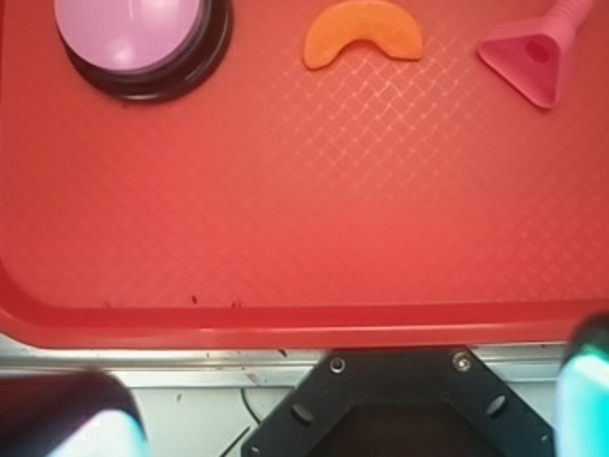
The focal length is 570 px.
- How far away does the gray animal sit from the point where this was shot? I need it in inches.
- This photo doesn't show any gray animal.
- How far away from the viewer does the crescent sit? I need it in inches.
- In camera coordinates, the crescent has a depth of 10.9 inches.
